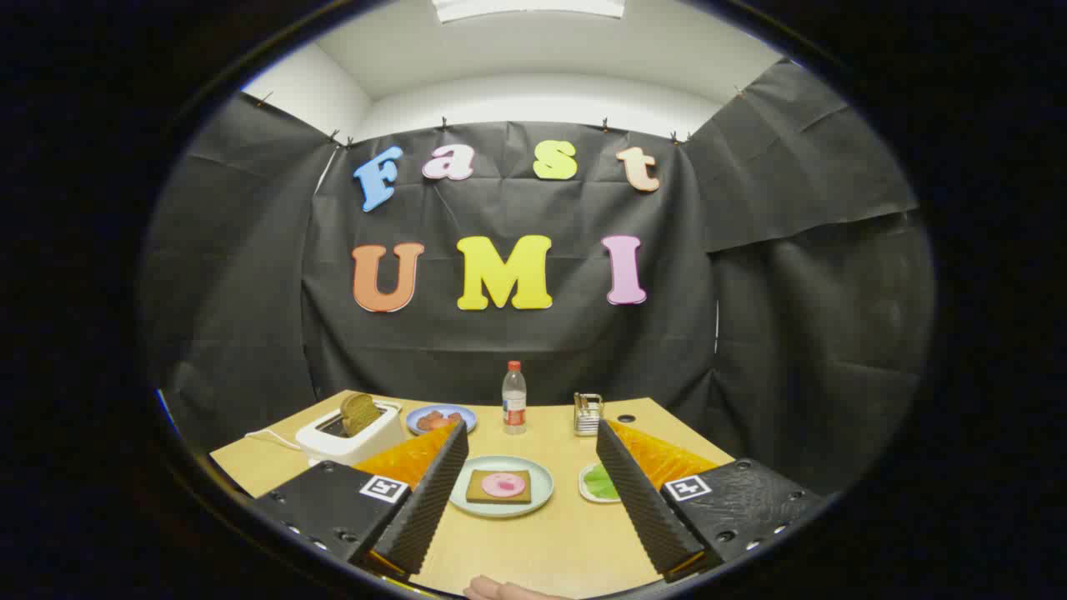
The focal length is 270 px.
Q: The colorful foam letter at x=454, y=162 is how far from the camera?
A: 972 mm
